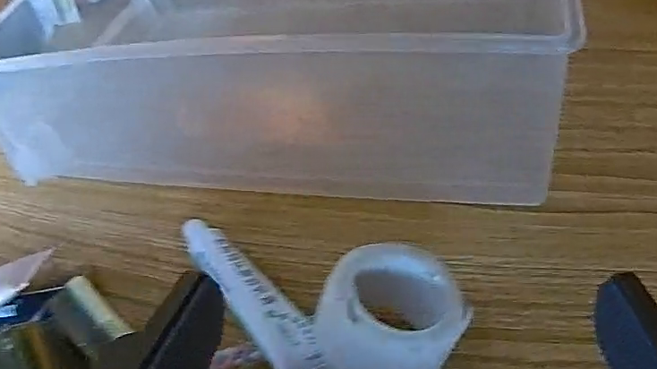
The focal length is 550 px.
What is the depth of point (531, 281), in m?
0.17
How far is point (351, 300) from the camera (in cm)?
13.5
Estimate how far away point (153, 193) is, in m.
0.22
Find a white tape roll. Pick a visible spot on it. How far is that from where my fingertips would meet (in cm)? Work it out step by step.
Where the fingertips would meet: at (411, 288), depth ≈ 12.9 cm
White tape roll: at (404, 280), depth ≈ 15.2 cm
Forward = object depth − fingertip depth = 15.2 − 12.9 = 2.3 cm
Right of the fingertips ≈ -0.2 cm
Down from the fingertips ≈ 0.4 cm
Total distance = √(forward² + right² + down²) = √(2.3² + (-0.2)² + 0.4²) = 2.3 cm
